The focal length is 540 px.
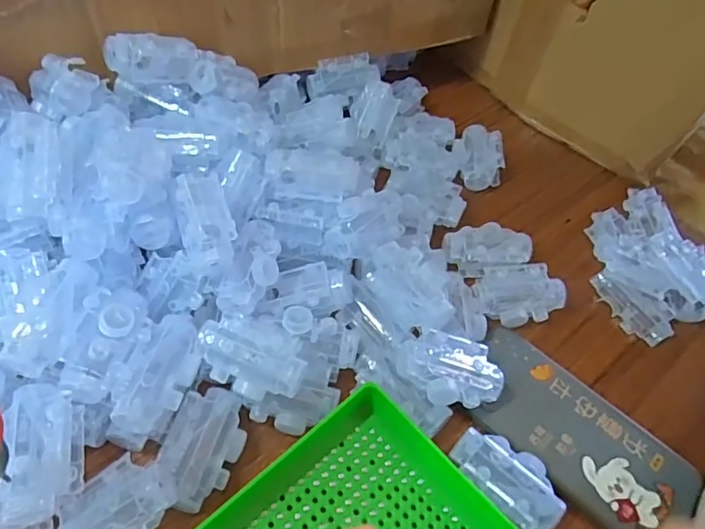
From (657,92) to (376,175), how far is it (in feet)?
0.846

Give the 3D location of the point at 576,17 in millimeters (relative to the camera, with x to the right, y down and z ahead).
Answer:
(201, -222, 492)

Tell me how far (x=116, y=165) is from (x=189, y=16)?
7.07 inches

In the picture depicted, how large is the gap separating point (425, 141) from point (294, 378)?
28.3cm

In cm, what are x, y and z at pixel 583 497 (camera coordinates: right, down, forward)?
(14.7, 14.8, 35.3)

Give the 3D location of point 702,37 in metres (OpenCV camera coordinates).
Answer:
(0.279, -0.181, 0.441)

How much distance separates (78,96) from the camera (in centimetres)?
38.6

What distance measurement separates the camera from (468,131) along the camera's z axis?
53.3 cm

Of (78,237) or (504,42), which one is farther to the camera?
(504,42)

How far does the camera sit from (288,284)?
15.37 inches

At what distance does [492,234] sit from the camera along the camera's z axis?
46.2 cm

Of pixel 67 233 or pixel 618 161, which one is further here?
pixel 618 161

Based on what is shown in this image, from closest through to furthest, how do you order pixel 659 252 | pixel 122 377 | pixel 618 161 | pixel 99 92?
pixel 122 377 < pixel 99 92 < pixel 659 252 < pixel 618 161

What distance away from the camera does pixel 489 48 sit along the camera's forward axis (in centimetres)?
57.6

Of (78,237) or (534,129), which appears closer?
(78,237)

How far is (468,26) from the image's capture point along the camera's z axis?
0.551 meters

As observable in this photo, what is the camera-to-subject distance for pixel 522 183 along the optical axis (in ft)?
1.746

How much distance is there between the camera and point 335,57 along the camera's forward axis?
511mm

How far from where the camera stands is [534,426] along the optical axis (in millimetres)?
375

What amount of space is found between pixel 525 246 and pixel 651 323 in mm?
113

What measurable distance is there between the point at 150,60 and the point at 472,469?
1.211ft

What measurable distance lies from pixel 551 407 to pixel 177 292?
0.883ft

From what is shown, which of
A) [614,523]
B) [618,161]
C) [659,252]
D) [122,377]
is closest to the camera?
[122,377]
